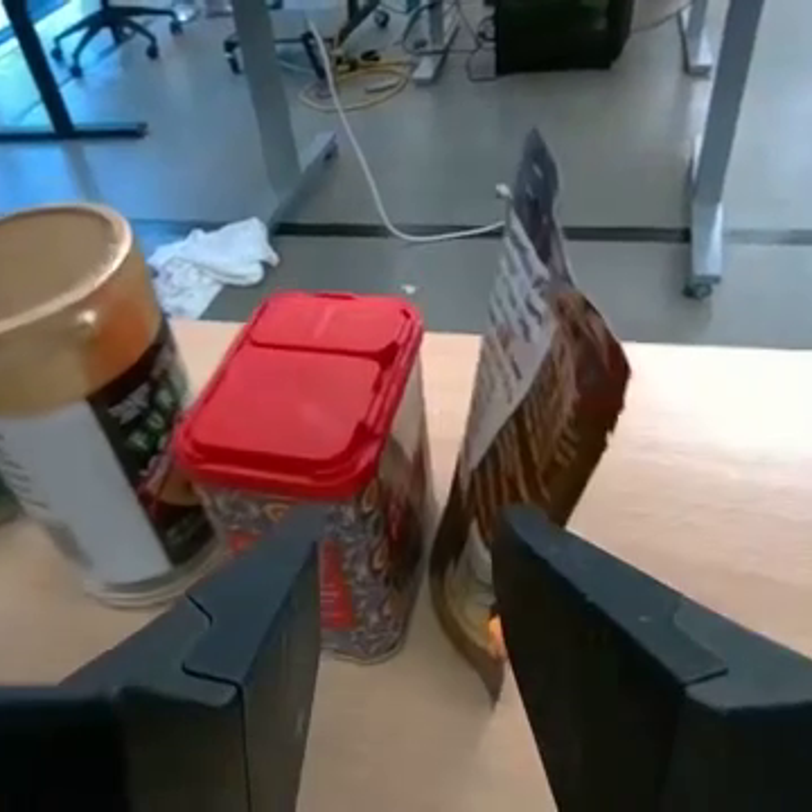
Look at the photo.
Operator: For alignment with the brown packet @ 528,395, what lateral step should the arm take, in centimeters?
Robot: Right 2.8 centimeters
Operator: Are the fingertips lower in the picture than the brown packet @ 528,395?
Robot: Yes
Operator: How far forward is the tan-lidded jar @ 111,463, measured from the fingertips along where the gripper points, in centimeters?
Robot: 7.5 centimeters
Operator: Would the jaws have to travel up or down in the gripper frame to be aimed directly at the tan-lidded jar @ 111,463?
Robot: Down
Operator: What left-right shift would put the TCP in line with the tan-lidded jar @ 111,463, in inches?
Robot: Left 2.8 inches
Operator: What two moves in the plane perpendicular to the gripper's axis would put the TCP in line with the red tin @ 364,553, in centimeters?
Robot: Left 0.6 centimeters and down 3.6 centimeters
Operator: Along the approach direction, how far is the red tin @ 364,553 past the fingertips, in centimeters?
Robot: 5.2 centimeters
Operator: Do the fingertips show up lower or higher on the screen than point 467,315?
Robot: Lower
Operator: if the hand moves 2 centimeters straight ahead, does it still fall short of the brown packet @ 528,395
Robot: Yes
